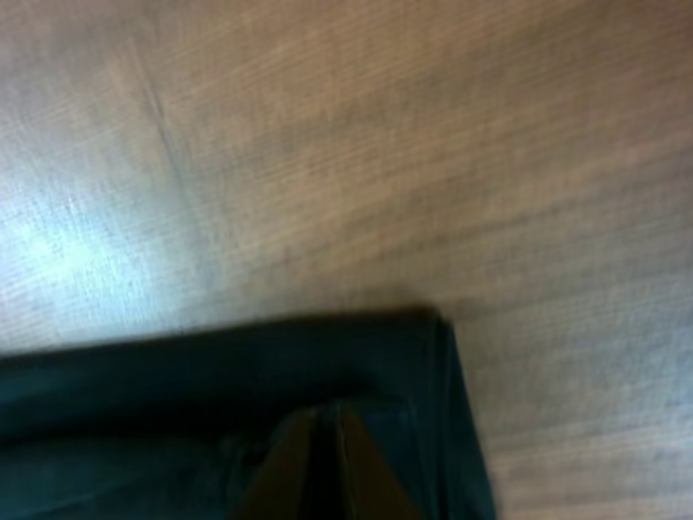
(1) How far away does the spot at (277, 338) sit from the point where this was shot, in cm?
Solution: about 16.9 centimeters
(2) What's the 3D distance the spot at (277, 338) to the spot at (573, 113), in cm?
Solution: about 12.2 centimeters
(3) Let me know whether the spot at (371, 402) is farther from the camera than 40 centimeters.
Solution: no
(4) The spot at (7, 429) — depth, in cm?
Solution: about 19.4 centimeters
